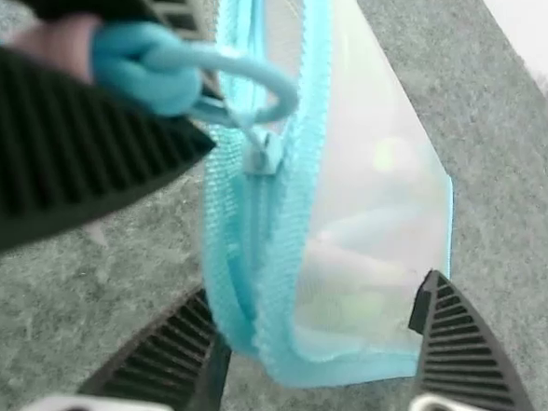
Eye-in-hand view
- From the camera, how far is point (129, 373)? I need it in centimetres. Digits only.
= 8.4
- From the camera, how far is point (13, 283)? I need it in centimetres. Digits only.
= 19.2
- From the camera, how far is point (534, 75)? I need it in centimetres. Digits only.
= 38.6
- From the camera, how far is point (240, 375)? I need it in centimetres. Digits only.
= 20.9
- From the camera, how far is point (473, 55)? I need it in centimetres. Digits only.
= 36.8
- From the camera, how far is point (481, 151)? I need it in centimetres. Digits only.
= 33.1
